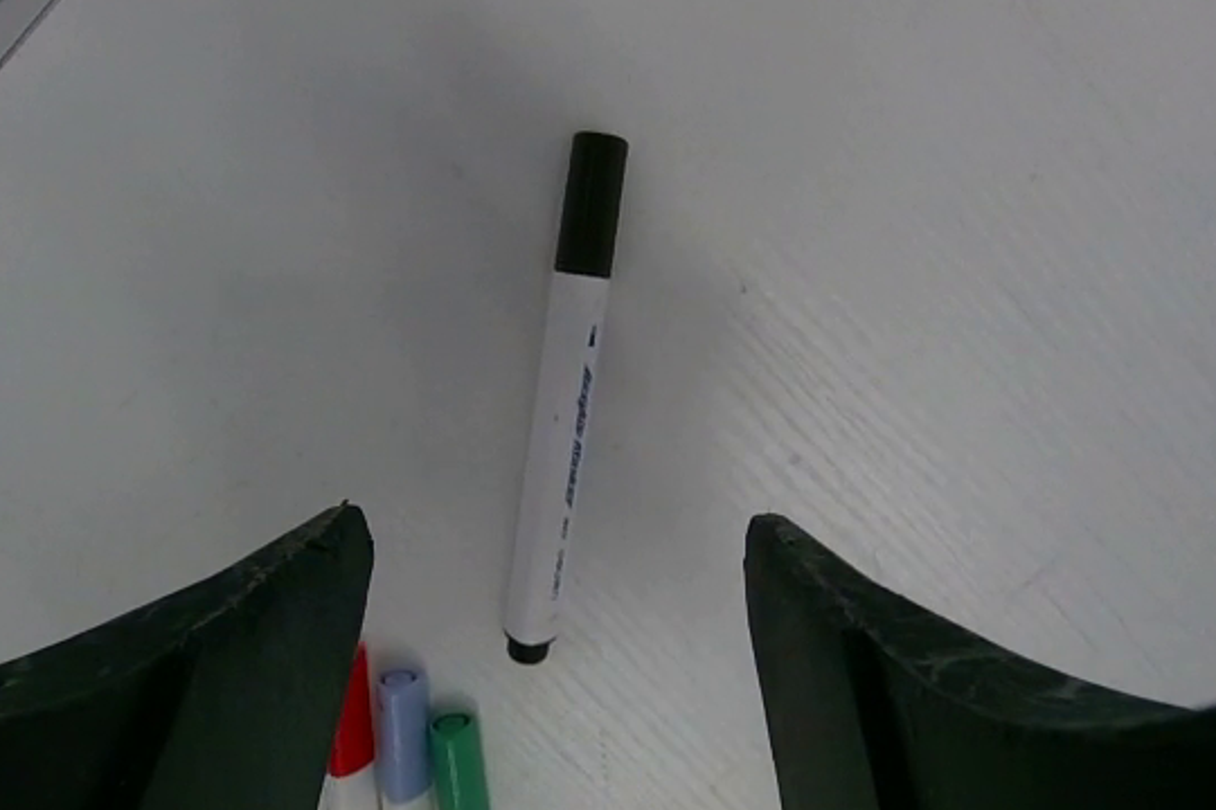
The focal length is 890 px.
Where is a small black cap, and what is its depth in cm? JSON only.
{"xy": [597, 154], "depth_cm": 18.9}
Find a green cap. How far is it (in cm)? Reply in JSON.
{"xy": [458, 763], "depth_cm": 21.6}
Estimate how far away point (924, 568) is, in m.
0.21
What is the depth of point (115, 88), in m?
0.20
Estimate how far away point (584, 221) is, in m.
0.19
